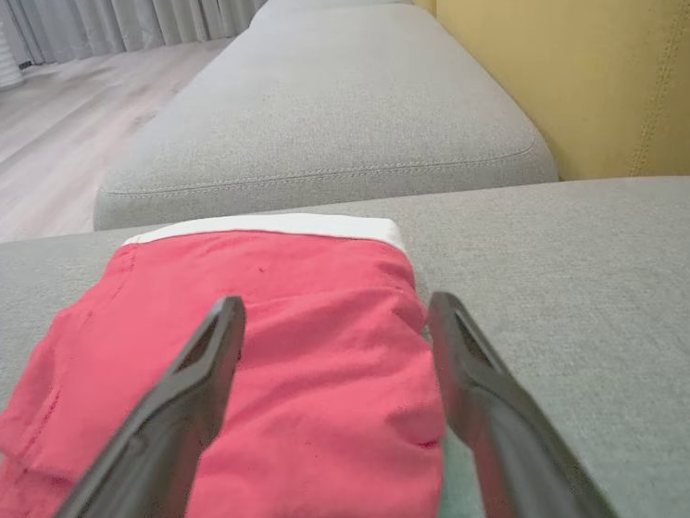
**Question:** What's the camera depth reading for the folded garment seen at 256,272?
**Answer:** 8.4 in

**Question:** How far is the spot at pixel 201,63 beyond the spot at pixel 676,482 as seen from the camera?
**Answer:** 96.7 in

**Question:** Where along the depth axis is the spot at pixel 295,334, counting from the camera?
**Answer:** 7.1 in

**Question:** camera to the spot at pixel 38,155 distance pls
**Answer:** 64.9 in

**Question:** Along the viewing direction, how far away is the spot at pixel 154,494?
**Answer:** 2.5 in

